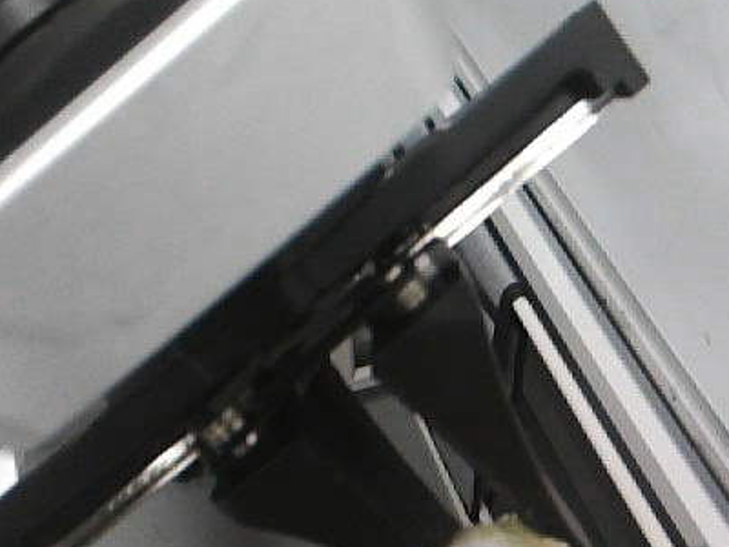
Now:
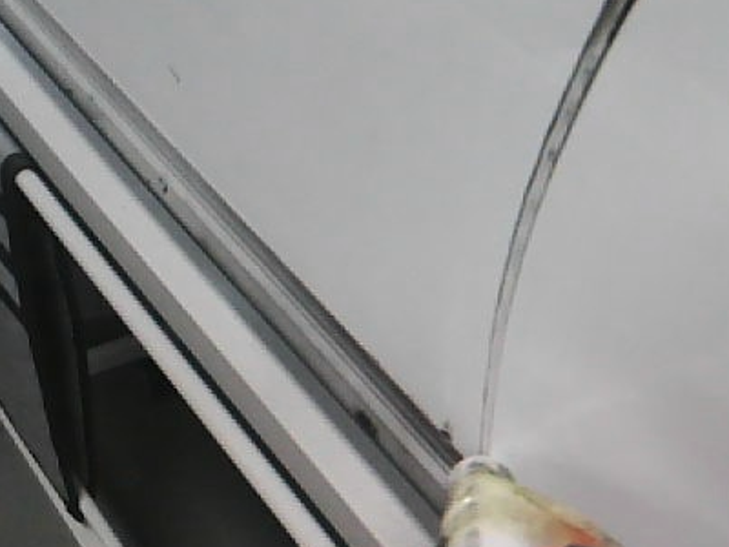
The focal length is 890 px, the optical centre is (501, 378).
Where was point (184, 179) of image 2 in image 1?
[692, 398]
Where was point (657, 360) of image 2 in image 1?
out of view
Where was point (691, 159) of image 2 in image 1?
out of view
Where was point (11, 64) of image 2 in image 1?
[542, 242]
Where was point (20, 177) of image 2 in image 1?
[519, 304]
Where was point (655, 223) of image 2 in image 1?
out of view
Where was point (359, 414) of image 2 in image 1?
out of view
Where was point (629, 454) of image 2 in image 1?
out of view
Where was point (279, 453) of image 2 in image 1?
out of view
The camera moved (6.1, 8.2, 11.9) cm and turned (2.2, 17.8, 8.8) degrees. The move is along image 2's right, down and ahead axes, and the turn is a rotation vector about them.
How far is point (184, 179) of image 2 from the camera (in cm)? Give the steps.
Match in image 1: (692, 398)
Lens distortion: small
Corrected for the turn = (692, 398) rotated by (-2.2, -17.8, -8.8) degrees = (417, 424)
Disparity in y = 424 - 179 = 245 px
Pixels from centre = 424 - 378 = 46 px
Depth = (focal length * move down - pixels from centre * move ahead) / disparity = (890 * 8.2 - 46 * 11.9) / 245 = (7298 - 547.4) / 245 = 6750.6 / 245 = 27.6 cm
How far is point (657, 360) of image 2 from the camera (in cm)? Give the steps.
Match in image 1: out of view, so can't triangulate
Depth by eye ≈ 16.5 cm
